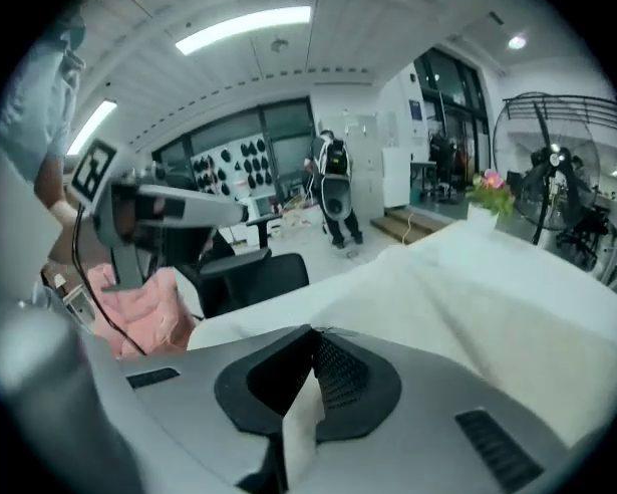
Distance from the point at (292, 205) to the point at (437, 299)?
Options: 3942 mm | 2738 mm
2738 mm
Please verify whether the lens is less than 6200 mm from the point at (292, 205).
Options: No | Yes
Yes
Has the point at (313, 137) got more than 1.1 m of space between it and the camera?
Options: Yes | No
Yes
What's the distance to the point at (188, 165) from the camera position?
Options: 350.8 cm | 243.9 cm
243.9 cm
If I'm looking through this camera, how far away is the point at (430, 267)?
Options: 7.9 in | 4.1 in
7.9 in
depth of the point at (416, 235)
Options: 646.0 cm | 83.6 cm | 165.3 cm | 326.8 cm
165.3 cm
